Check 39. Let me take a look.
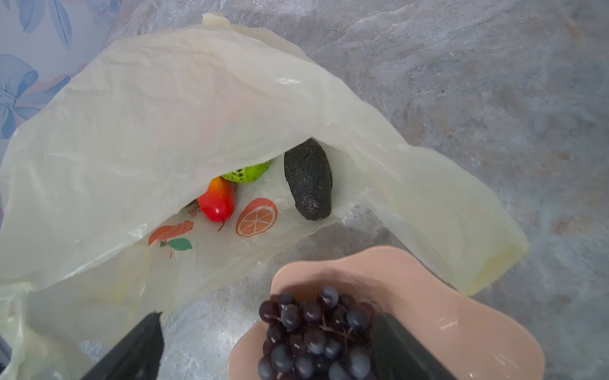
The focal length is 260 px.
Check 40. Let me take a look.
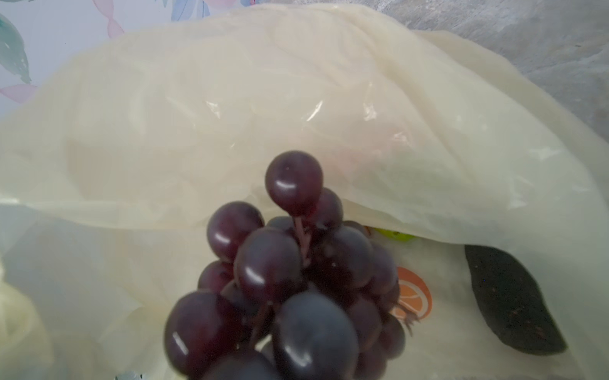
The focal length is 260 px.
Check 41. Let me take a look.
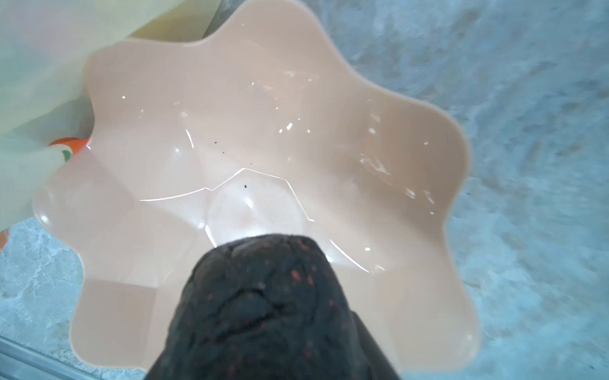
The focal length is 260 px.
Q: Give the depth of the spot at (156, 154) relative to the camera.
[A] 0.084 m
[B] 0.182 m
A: B
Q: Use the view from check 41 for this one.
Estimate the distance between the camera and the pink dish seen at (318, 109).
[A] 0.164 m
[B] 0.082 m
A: A
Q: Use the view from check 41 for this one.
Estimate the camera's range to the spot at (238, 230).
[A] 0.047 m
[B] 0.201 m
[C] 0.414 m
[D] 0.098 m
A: B
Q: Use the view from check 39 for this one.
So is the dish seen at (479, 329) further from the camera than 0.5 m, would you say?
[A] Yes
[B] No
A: B
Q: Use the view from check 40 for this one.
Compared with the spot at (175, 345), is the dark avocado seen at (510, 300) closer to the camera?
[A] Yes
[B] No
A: B
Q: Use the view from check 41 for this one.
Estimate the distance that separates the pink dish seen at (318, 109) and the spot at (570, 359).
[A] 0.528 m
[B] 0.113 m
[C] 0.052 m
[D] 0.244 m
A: D
